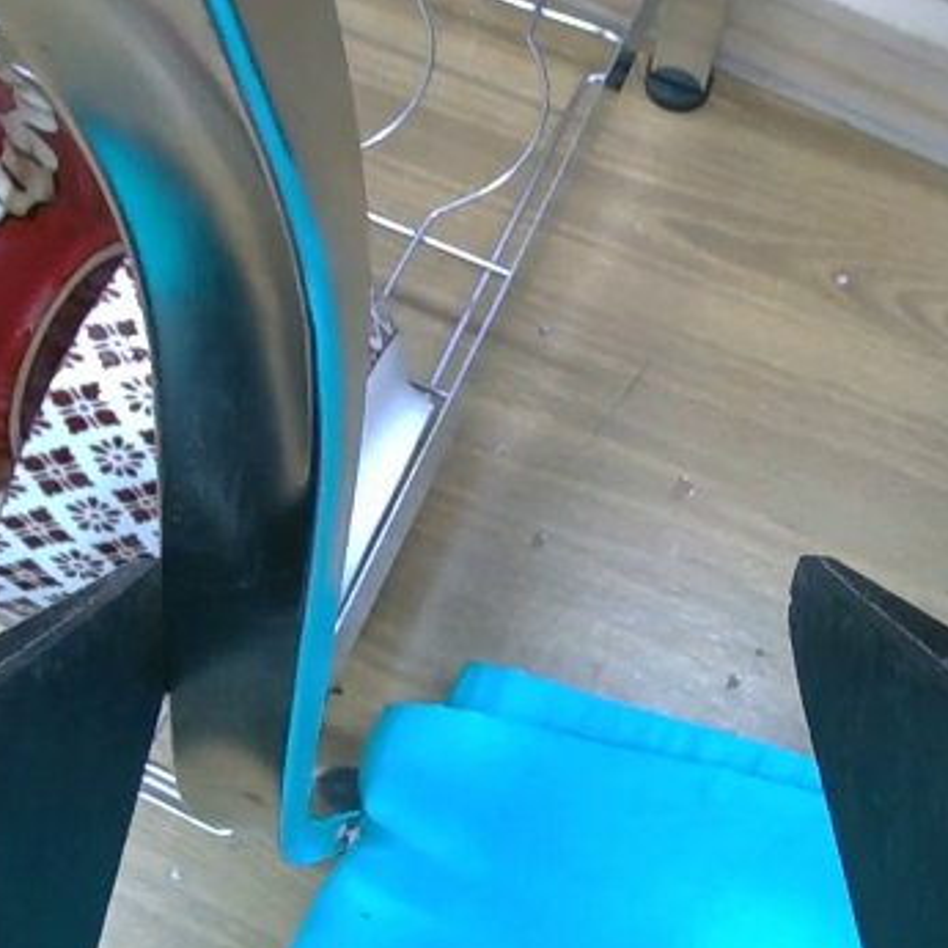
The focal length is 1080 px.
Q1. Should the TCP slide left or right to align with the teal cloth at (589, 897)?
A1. right

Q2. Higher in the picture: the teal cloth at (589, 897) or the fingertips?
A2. the fingertips

